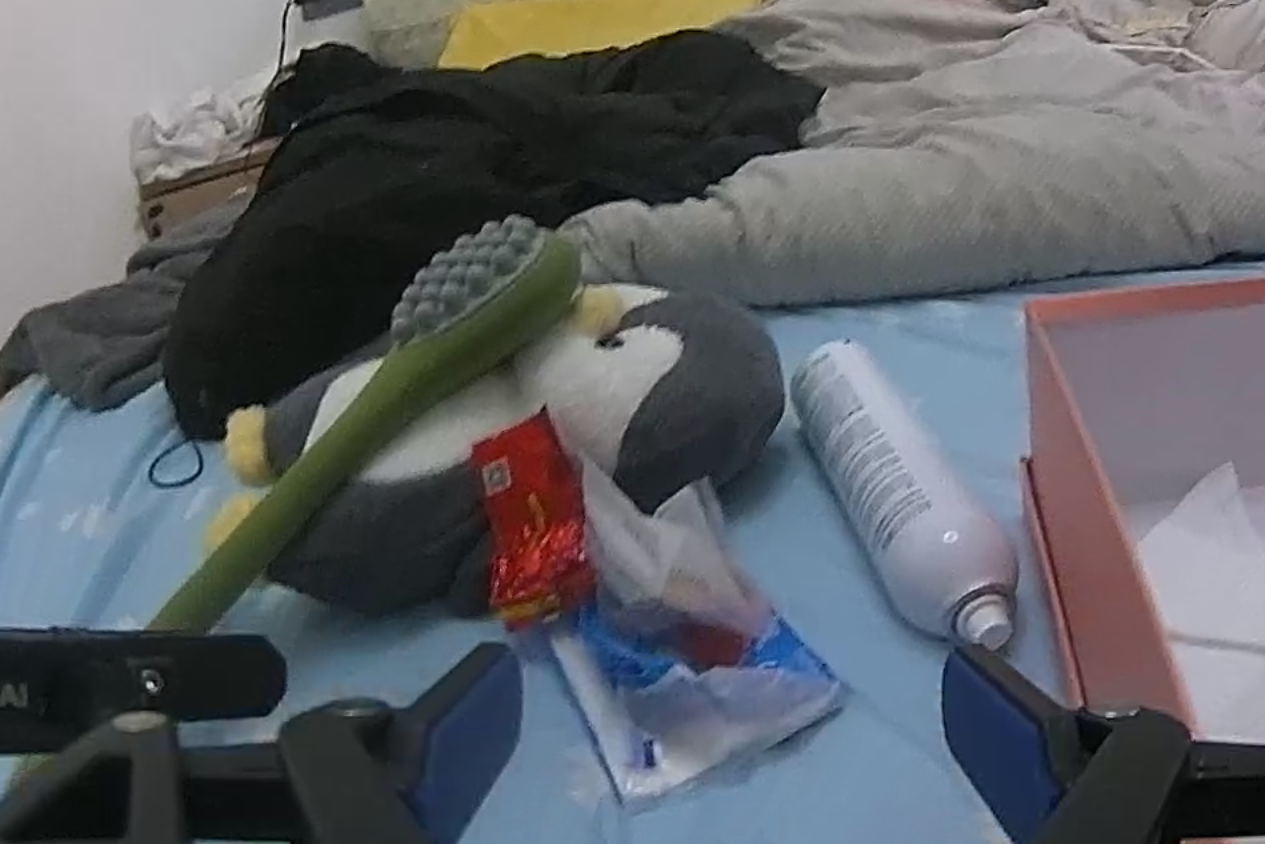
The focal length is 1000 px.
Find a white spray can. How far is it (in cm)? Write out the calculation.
Position in the image: (904, 496)
Opposite edges: (856, 540), (952, 469)
Size in pixels = sqrt((952 - 856)**2 + (540 - 469)**2) = 119 px
Physical size ~ 5.6 cm
Distance from the camera = focal length * physical size / size in pixels = 1000 * 5.6 / 119 = 47.1 cm
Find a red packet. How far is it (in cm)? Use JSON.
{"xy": [537, 536], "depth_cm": 45.9}
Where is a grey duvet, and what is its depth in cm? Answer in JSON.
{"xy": [1051, 176], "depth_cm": 68.1}
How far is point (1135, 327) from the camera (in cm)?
43.6
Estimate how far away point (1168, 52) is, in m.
1.103
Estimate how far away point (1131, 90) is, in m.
0.902
